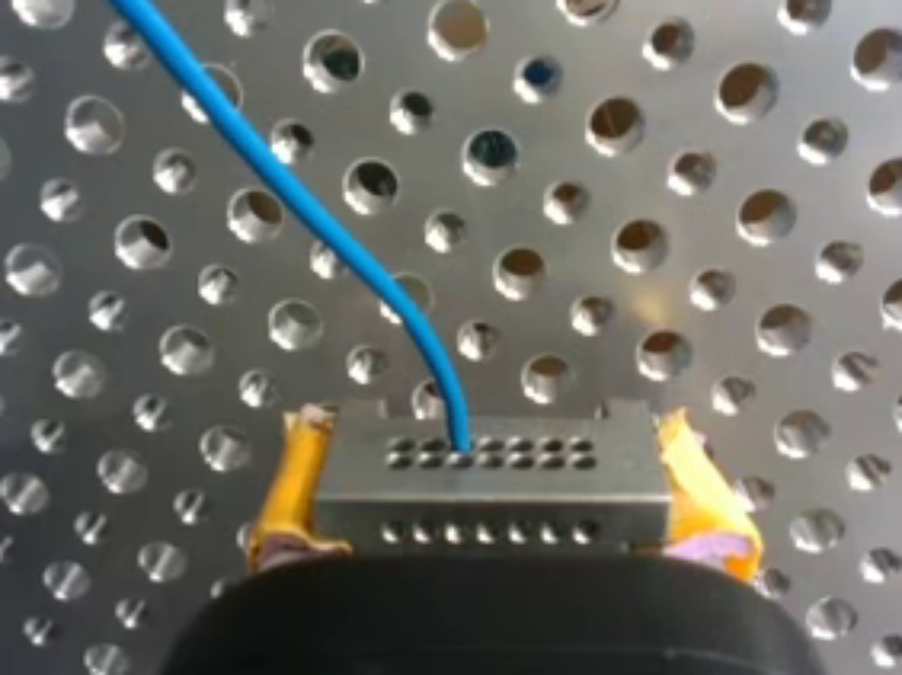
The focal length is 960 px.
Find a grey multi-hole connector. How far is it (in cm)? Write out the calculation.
Position in the image: (558, 487)
Opposite edges: (321, 476), (663, 476)
Size in pixels = 663 - 321 = 342 px
True size ~ 4.0 cm
Distance = focal length * true size / size in pixels = 960 * 4.0 / 342 = 11.2 cm
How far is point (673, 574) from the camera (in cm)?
8.3
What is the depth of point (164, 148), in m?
0.155
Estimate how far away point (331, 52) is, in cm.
15.1
